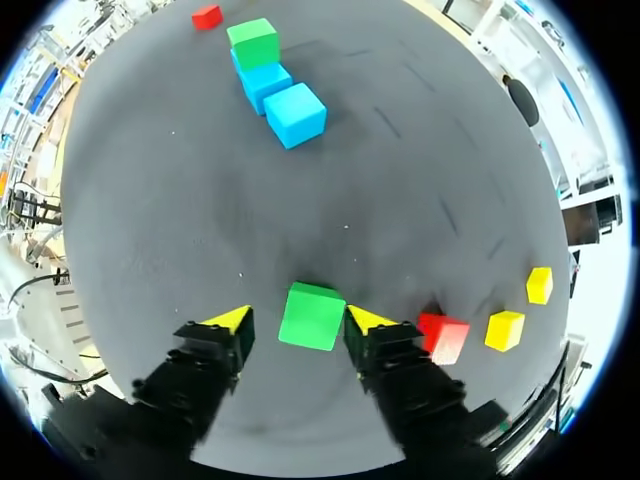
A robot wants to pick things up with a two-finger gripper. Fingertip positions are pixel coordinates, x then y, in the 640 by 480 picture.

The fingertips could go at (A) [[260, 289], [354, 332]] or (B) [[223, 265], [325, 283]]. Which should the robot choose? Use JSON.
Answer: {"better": "A", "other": "finger_hits_object"}

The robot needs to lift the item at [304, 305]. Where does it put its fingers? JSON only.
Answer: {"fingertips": [[269, 300], [350, 317]]}

